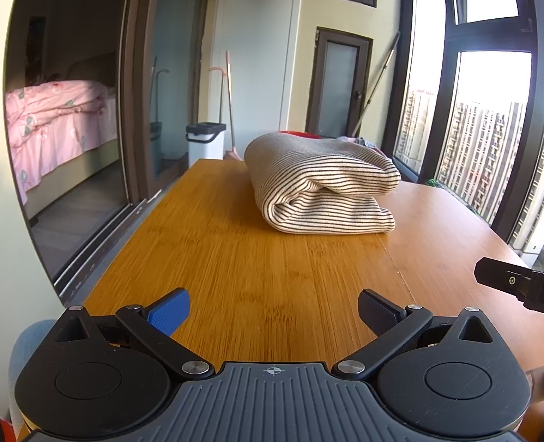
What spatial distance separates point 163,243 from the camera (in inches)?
9.45

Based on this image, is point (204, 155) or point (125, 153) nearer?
point (125, 153)

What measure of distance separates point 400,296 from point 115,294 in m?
0.237

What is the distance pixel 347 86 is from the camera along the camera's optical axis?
5.855ft

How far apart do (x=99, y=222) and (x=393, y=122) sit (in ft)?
6.809

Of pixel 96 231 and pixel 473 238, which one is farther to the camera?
pixel 96 231

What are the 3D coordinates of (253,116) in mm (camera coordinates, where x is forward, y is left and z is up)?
(1885, 137, 788)

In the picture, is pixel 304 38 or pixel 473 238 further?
pixel 304 38

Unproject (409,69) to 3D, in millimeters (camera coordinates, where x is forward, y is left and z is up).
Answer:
(1549, -1031, 1149)

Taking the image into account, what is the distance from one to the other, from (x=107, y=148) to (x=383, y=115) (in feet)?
6.937

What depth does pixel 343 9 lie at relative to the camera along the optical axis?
144.5 cm

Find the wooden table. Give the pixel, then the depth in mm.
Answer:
(272, 276), 216 mm

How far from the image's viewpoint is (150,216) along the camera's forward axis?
0.283 meters

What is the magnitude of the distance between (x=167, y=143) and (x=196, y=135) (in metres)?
0.496

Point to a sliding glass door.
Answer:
(78,135)

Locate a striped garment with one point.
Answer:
(321, 192)

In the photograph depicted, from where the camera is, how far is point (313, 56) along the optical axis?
5.494 feet

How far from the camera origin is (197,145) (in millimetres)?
1467

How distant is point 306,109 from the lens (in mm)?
1881

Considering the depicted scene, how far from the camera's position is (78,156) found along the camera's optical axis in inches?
50.78
